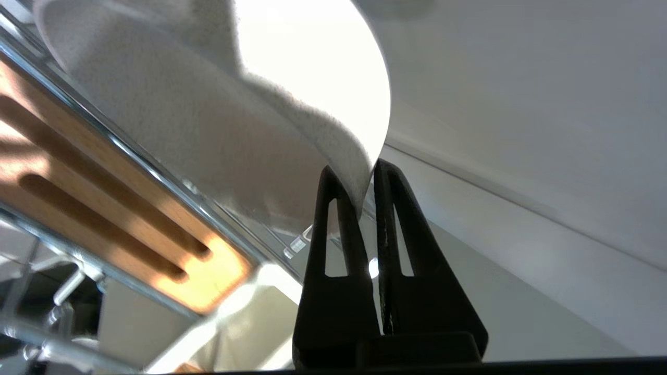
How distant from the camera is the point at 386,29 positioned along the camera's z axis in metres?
0.298
